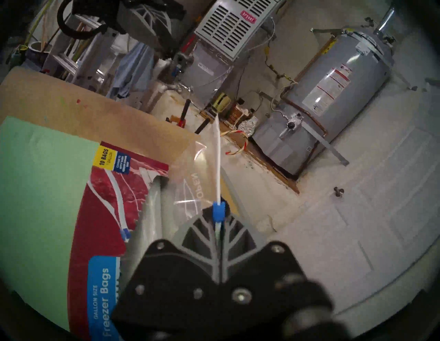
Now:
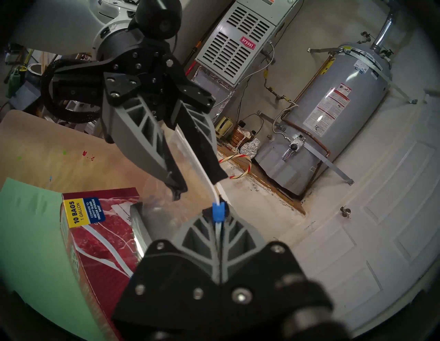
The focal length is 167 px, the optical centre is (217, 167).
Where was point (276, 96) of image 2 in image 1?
[276, 74]
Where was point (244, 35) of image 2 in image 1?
[244, 9]
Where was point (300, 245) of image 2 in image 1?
[292, 224]
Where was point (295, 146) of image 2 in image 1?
[292, 124]
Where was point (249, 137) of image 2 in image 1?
[247, 114]
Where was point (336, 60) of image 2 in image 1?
[339, 41]
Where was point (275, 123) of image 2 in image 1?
[274, 101]
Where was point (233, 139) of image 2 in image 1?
[231, 116]
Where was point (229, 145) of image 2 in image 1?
[227, 122]
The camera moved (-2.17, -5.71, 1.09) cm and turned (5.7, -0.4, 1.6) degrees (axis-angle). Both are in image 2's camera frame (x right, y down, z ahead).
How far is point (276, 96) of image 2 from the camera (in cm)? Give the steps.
Same point in image 1: (276, 74)
Lens distortion: too large to triangulate
Depth by eye ≈ 171.6 cm
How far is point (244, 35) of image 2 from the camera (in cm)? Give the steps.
Same point in image 1: (244, 9)
Lens distortion: too large to triangulate
Depth by eye ≈ 104.2 cm
